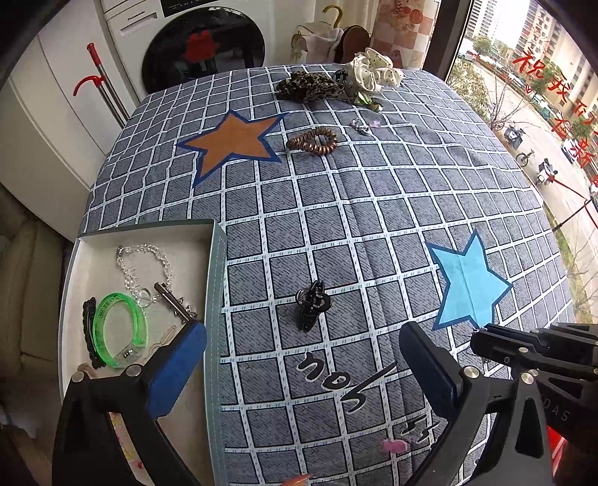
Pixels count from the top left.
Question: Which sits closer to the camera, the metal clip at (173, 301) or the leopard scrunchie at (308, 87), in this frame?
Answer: metal clip

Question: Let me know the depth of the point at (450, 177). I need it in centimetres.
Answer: 24.7

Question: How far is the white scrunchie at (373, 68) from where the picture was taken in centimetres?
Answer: 26.5

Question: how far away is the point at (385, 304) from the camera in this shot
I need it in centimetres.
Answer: 18.9

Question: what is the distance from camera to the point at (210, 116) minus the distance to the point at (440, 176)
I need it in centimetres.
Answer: 5.0

